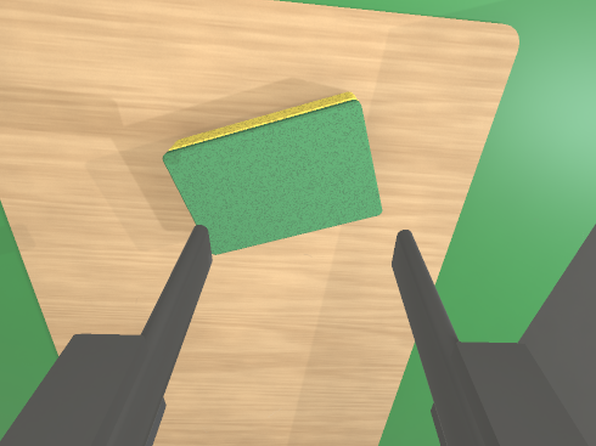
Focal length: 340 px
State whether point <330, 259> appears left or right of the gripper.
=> With the gripper as reference, point <330, 259> sits to the right.
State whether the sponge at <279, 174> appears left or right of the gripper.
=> With the gripper as reference, the sponge at <279, 174> sits to the left.
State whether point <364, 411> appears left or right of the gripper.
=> With the gripper as reference, point <364, 411> sits to the right.
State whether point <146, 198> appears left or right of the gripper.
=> With the gripper as reference, point <146, 198> sits to the left.
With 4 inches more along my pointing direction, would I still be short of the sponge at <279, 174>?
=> No
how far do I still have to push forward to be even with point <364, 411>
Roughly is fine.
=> Measured along the approach axis, the fingertips are short of point <364, 411> by 0.08 metres.
